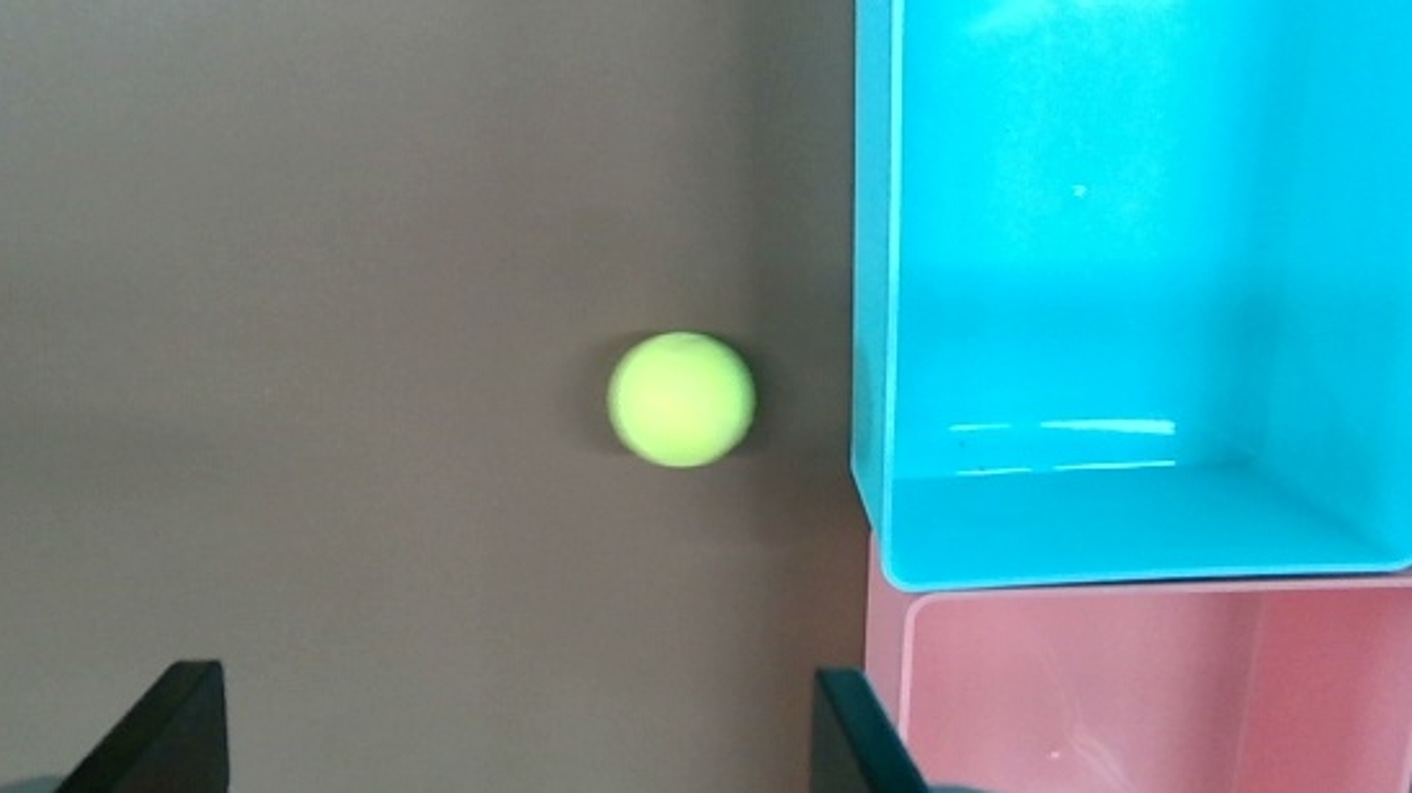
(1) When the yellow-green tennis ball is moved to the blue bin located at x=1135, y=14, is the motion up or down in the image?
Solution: up
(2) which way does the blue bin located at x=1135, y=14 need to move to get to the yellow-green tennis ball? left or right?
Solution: left
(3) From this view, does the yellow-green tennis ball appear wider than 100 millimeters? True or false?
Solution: False
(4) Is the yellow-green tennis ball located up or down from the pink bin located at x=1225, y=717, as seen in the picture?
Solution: up
